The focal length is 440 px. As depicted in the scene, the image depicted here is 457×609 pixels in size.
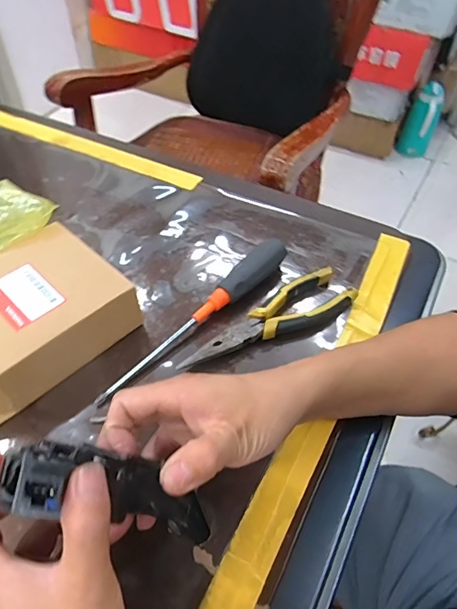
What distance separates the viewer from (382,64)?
1960mm

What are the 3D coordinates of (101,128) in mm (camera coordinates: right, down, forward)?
(-323, -441, 1151)

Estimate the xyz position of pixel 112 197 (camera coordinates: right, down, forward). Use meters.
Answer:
(-0.151, -0.137, 0.583)

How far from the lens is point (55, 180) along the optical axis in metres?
0.60

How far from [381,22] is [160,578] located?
211.8 centimetres

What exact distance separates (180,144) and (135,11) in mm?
1626

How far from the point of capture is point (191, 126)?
130.0 centimetres

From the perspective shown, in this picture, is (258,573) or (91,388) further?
(91,388)

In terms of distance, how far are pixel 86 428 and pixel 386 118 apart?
2.15 meters

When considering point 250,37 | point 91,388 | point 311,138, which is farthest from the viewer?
point 250,37

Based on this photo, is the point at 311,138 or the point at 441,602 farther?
the point at 311,138

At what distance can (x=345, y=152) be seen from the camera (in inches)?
86.50

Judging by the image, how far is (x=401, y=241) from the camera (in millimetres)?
542

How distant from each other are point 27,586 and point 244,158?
1.09 m

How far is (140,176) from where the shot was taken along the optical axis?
604mm

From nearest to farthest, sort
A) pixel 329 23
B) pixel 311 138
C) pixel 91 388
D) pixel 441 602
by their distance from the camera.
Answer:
pixel 91 388 → pixel 441 602 → pixel 311 138 → pixel 329 23

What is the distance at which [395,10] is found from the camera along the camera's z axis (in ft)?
5.88

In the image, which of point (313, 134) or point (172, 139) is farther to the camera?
point (172, 139)

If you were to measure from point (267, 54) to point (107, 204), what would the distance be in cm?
86.8

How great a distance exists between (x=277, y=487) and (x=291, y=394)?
0.325 ft

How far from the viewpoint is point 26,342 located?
36.2 centimetres

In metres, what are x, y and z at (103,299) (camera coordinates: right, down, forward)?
(-0.114, -0.004, 0.397)

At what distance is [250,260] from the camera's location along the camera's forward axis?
1.507 feet
